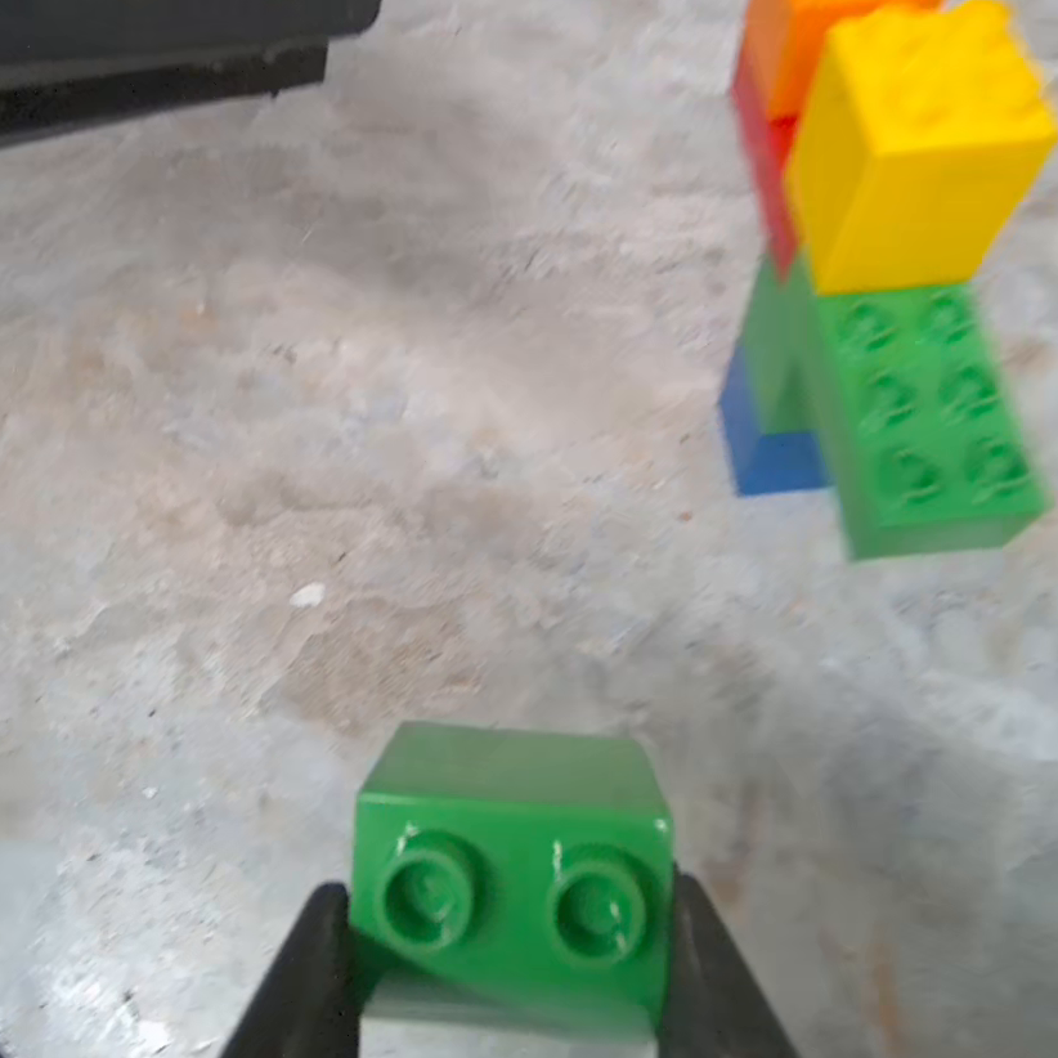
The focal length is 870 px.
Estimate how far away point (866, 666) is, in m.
0.247
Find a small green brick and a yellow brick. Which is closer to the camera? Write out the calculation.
Small green brick: pixel (516, 830), depth ≈ 8.8 cm
Yellow brick: pixel (928, 133), depth ≈ 15.3 cm
Depths: 8.8 < 15.3
Closer to the camera: small green brick
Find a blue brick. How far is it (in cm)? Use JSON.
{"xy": [774, 460], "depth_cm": 25.6}
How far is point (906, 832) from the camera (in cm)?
22.7
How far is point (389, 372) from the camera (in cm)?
30.5
